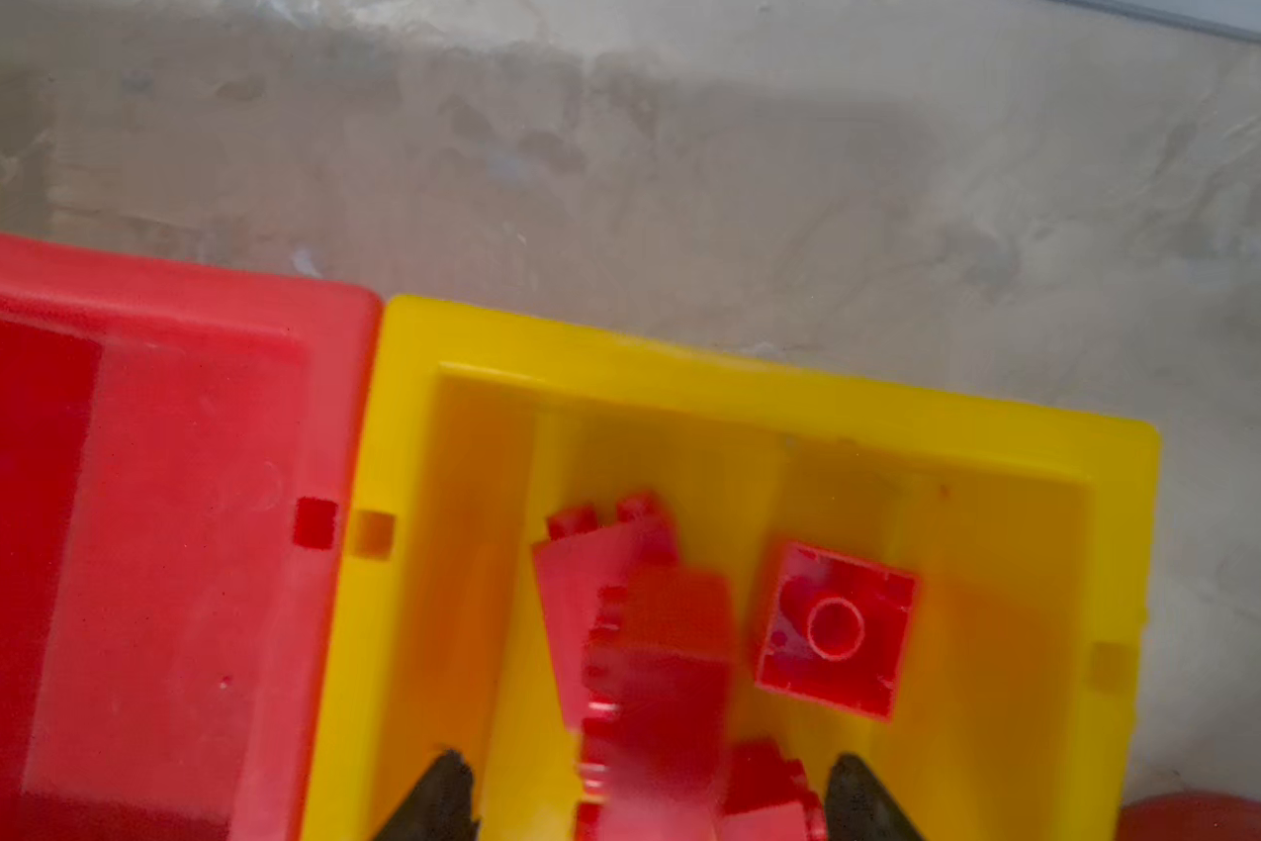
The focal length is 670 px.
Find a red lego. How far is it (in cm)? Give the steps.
Location: (834, 628)
Edge pixels: (763, 610), (903, 648)
Size in pixels = √((903 − 763)² + (648 − 610)²) = 145 px
True size ≈ 3.2 cm
Distance from the camera = focal length × true size ÷ size in pixels = 670 × 3.2 ÷ 145 = 14.8 cm
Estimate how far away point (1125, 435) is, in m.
0.099
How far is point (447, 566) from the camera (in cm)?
11.8
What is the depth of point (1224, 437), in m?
0.175
